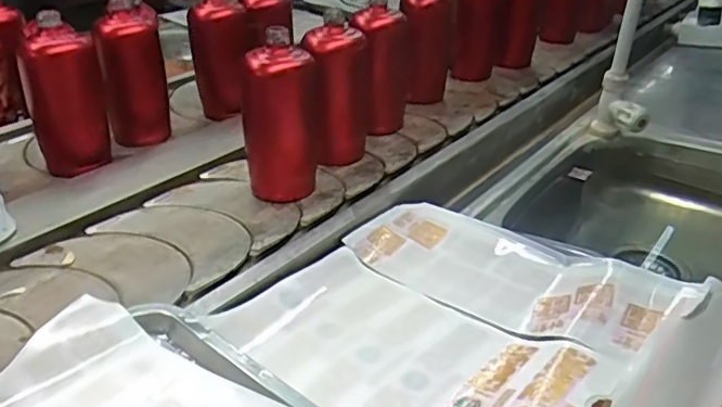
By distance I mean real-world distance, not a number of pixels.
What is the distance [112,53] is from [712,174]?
87.4 cm

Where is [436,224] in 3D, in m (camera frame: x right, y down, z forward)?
(0.084, 0.023, 0.703)

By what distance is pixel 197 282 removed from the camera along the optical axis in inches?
23.04

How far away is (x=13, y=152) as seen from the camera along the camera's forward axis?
857mm

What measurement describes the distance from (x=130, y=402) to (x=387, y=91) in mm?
628

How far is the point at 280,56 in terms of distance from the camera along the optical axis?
0.706 metres

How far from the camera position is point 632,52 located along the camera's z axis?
1.454 meters

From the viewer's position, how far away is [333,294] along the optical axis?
601 mm

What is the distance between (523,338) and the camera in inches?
21.33

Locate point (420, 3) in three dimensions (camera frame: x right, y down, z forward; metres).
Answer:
(0.095, -0.320, 1.013)

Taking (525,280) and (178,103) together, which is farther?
(178,103)

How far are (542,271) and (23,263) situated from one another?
0.513 metres

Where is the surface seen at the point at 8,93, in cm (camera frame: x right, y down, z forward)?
(-50.7, -15.8, 92.2)

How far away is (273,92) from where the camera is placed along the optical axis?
2.285 ft

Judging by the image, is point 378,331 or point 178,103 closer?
point 378,331

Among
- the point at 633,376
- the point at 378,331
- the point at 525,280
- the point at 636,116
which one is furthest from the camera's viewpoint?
the point at 636,116

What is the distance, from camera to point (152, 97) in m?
0.875

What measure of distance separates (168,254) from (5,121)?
461 millimetres

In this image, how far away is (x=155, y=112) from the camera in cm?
88.5

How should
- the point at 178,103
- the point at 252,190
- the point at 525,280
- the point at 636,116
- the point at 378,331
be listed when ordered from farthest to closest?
the point at 178,103, the point at 636,116, the point at 252,190, the point at 525,280, the point at 378,331

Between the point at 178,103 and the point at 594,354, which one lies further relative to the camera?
the point at 178,103

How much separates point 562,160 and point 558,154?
1.7cm

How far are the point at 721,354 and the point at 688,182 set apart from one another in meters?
0.530
